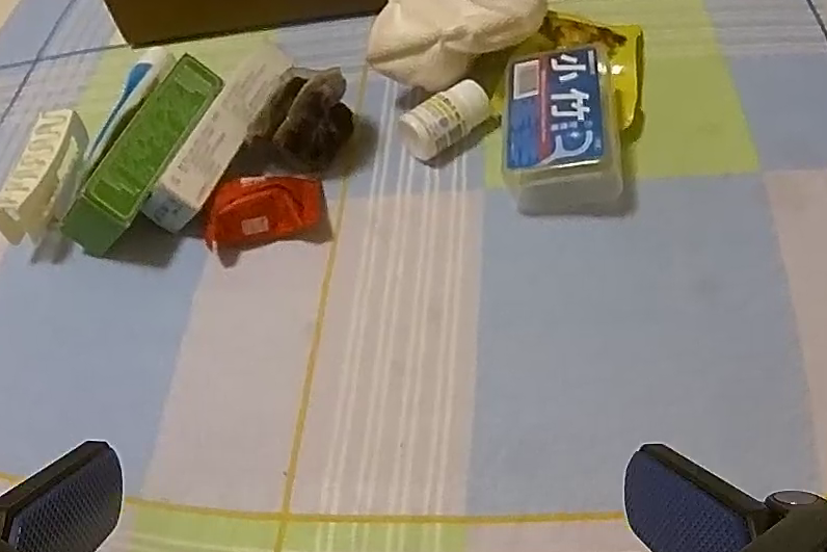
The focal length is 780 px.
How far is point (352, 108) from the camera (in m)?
0.463
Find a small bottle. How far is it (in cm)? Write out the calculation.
Pixel: (446, 117)
Opposite edges: (405, 144), (487, 96)
Span in pixels = sqrt((487 - 405)^2 + (144 - 96)^2) = 95 px
Physical span: about 5.3 cm
Depth = focal length * physical span / span in pixels = 780 * 5.3 / 95 = 43.5 cm
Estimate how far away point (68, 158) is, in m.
0.446
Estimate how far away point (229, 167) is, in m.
0.453
